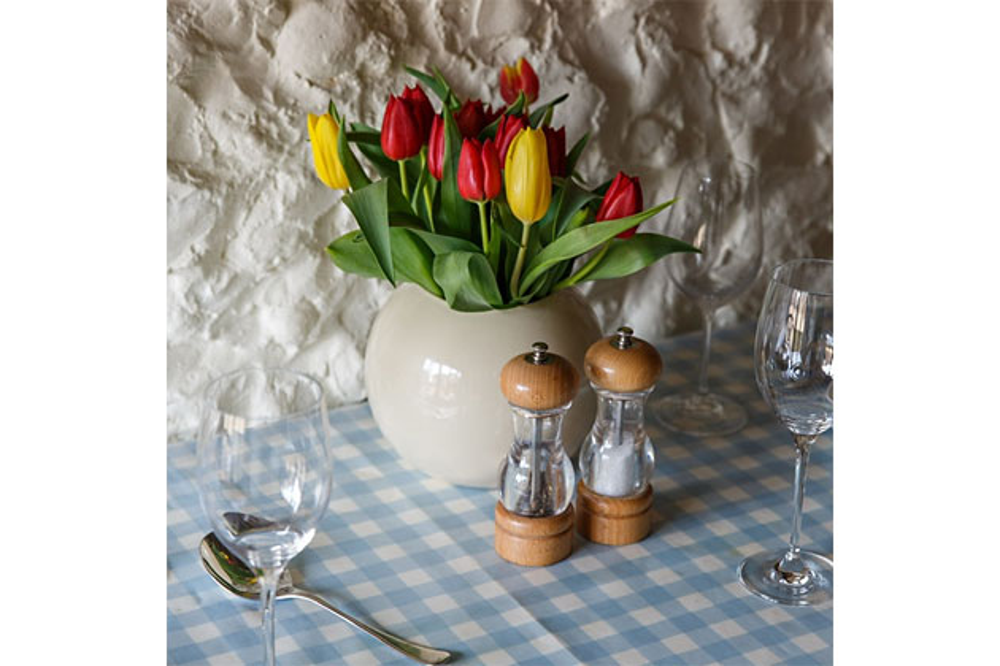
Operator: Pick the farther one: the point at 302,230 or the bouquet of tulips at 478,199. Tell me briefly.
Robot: The point at 302,230 is the farther one.
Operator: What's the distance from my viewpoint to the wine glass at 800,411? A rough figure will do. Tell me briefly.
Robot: 124 cm.
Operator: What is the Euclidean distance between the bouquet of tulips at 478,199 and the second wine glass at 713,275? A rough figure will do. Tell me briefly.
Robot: That's roughly 29 cm.
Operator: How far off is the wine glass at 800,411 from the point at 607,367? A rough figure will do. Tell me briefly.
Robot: Looks like 13 cm.
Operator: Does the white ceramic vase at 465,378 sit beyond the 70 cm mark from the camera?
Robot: yes
